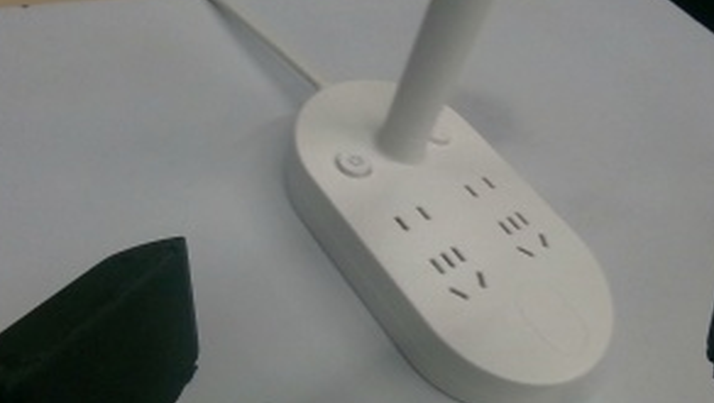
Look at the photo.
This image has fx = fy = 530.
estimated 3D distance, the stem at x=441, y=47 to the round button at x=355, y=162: 6.3 cm
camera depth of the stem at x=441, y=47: 20.0 cm
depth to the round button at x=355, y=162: 23.6 cm
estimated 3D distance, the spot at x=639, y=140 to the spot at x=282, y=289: 28.9 cm
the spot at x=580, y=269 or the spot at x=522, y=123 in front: the spot at x=580, y=269
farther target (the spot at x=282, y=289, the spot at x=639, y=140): the spot at x=639, y=140
